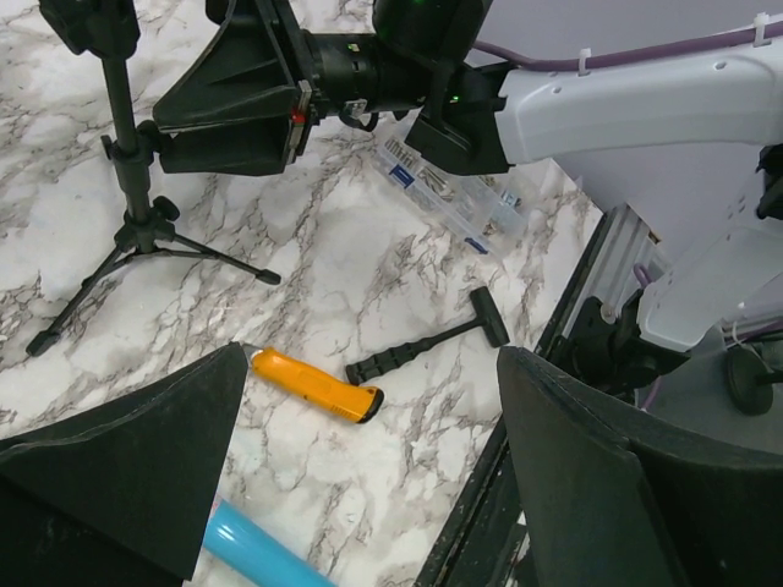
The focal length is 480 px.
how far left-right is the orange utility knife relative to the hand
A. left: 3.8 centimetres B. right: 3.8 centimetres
A
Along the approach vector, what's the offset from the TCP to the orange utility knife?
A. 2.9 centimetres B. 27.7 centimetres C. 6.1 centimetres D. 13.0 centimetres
D
